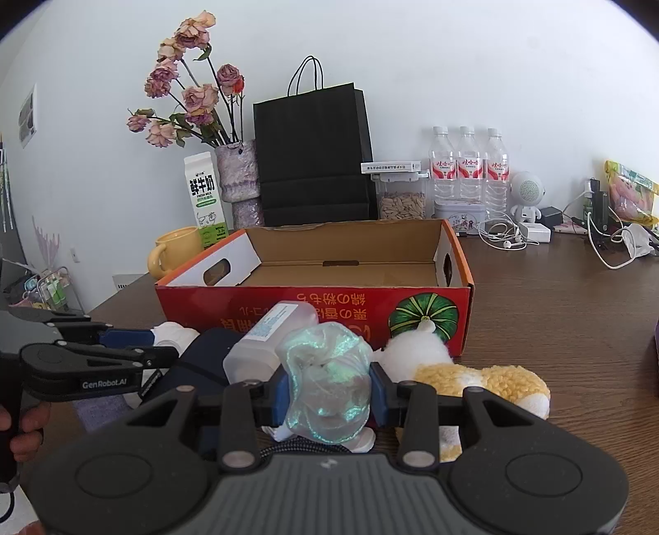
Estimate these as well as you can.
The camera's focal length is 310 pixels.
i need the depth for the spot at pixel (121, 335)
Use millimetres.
Approximately 218 millimeters.
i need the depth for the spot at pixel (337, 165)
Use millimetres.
Approximately 605 millimeters.
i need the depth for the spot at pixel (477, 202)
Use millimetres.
Approximately 557 millimeters.
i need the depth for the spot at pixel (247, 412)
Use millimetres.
Approximately 76 millimeters.
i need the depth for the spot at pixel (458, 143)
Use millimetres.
Approximately 581 millimeters.
